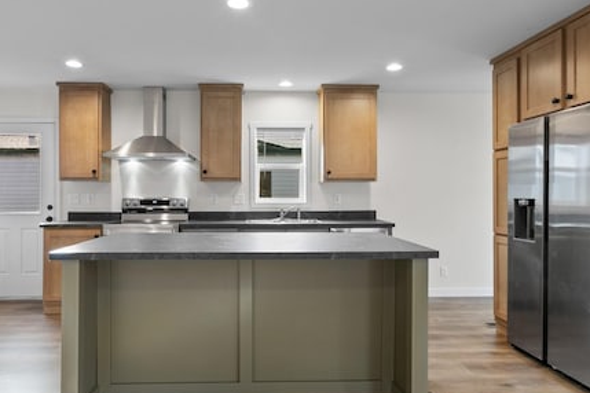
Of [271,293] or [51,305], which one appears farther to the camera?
[51,305]

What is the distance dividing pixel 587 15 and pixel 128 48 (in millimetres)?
3247

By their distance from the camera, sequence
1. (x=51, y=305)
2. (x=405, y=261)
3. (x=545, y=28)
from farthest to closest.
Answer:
(x=51, y=305) > (x=545, y=28) > (x=405, y=261)

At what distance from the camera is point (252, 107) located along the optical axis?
5662 millimetres

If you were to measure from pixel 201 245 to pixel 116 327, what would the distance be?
71cm

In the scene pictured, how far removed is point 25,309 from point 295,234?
3227 mm

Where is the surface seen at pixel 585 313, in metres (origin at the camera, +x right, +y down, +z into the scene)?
(1.70, 0.69, 3.08)

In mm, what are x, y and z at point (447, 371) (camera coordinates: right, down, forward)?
(996, 1151, 3401)

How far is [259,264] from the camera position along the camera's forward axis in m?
2.87

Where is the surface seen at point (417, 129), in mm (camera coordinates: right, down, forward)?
(1408, -779, 5868)

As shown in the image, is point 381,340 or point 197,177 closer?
point 381,340

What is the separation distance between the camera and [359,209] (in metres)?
5.76

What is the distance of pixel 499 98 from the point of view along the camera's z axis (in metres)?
4.31

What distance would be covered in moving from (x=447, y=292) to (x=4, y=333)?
4.54 metres

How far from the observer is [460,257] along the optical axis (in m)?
5.90

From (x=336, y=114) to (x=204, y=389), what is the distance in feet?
11.0

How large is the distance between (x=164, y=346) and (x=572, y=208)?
2.58 meters

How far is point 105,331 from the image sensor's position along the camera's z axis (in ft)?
9.11

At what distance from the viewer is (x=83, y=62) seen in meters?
4.32

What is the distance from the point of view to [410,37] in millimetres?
3799

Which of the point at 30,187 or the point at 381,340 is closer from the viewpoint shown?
the point at 381,340

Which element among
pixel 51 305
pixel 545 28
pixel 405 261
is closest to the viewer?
pixel 405 261

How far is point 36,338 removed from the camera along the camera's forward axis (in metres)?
3.98
